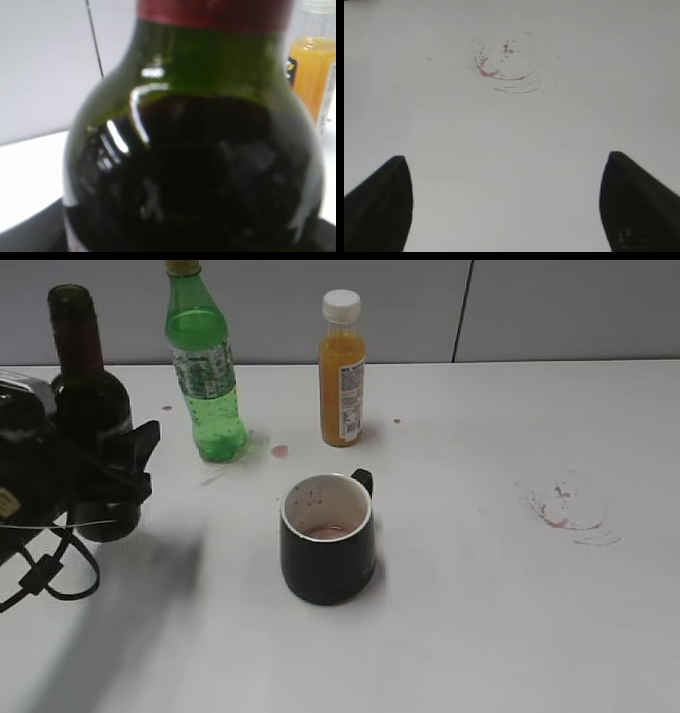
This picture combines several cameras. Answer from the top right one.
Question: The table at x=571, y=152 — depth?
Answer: about 14.8 in

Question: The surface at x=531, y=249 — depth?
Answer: about 12.6 in

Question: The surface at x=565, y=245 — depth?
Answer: about 12.7 in

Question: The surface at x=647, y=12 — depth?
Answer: about 20.0 in

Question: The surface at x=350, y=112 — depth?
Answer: about 15.9 in

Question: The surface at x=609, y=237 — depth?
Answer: about 4.6 in

